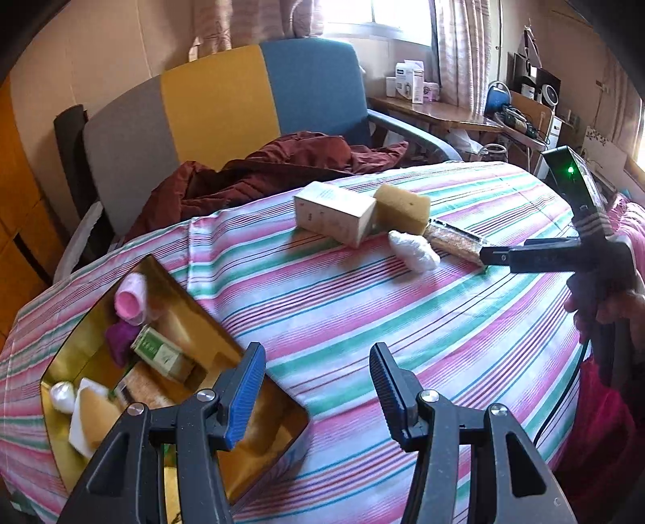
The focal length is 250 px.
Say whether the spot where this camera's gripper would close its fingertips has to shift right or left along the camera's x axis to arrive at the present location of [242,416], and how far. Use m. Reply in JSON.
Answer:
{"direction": "left", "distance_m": 0.027}

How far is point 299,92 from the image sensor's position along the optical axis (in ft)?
2.289

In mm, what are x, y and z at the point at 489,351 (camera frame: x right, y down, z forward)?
(178, 72, 205)

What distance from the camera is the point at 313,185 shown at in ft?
1.062

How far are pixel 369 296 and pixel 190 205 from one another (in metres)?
0.425

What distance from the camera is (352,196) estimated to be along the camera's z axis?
30.4 cm

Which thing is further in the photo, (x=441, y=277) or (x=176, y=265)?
(x=176, y=265)

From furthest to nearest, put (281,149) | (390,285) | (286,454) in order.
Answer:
(281,149) → (390,285) → (286,454)

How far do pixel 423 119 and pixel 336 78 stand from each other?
37.9 cm

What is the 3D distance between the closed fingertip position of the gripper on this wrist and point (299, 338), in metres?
0.108

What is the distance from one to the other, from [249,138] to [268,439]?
0.875 meters

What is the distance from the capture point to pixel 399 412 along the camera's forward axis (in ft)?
0.229

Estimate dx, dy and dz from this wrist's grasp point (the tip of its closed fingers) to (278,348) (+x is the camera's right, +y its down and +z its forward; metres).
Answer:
(-0.037, 0.029, 0.099)

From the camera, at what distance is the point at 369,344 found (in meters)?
0.227

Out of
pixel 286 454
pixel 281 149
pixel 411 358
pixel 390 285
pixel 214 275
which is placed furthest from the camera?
pixel 281 149

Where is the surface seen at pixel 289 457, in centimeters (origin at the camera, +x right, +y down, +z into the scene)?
(-1.9, 11.9, 13.6)

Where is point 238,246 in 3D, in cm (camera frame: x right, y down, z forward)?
(-10.8, -4.8, 32.8)

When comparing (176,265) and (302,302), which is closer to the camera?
(302,302)

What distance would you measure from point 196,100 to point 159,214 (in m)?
0.499

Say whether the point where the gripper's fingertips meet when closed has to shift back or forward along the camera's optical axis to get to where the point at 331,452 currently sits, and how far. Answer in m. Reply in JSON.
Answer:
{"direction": "forward", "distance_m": 0.033}

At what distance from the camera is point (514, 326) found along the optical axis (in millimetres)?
218

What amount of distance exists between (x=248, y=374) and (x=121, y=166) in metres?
0.977

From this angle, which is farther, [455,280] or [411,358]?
[455,280]

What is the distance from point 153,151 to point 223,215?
0.601m

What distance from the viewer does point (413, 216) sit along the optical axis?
0.288 m

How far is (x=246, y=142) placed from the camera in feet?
2.465

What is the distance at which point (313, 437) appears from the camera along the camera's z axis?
0.170 meters
